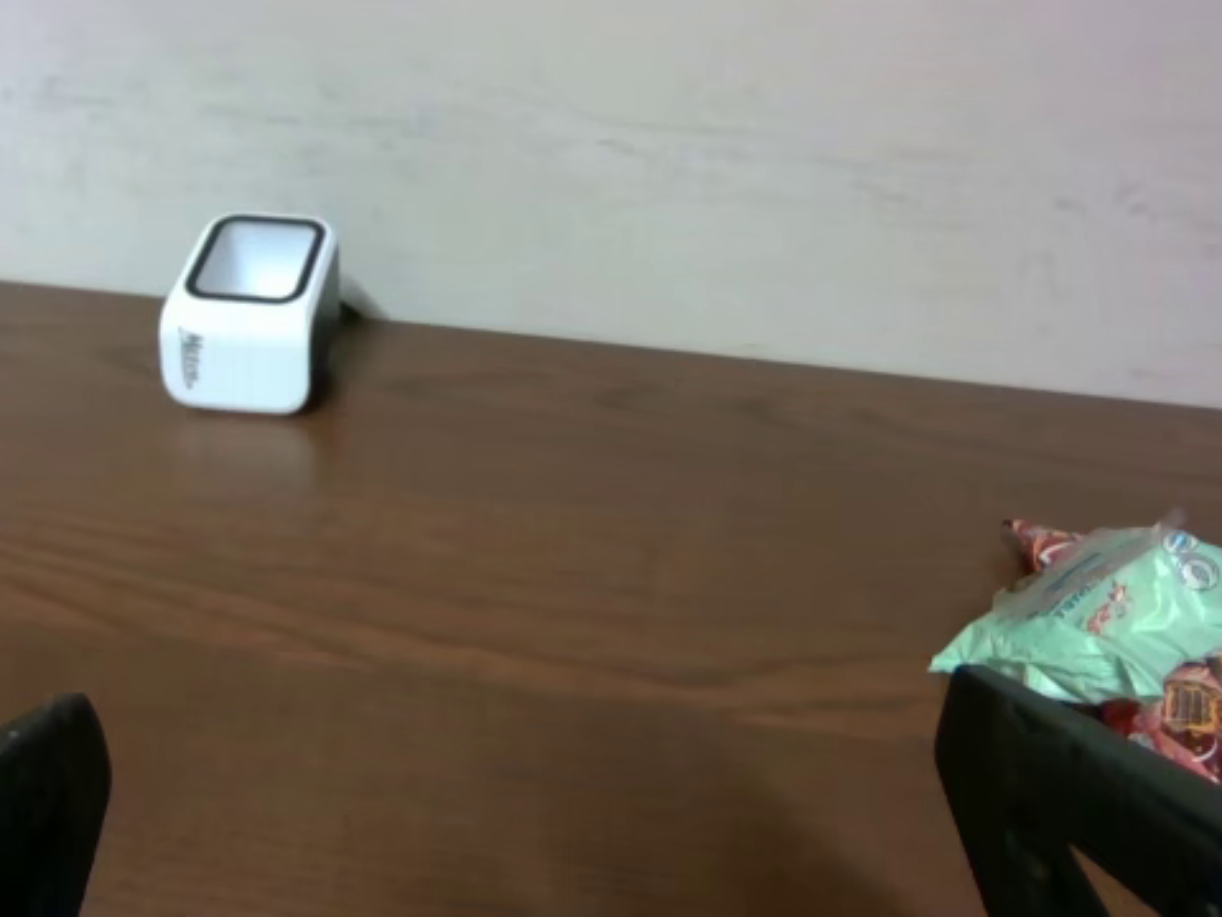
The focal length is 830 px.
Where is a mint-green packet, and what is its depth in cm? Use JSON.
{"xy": [1154, 599], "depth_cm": 31.9}
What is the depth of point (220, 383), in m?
0.476
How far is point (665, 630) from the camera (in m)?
0.352
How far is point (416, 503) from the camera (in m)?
0.422
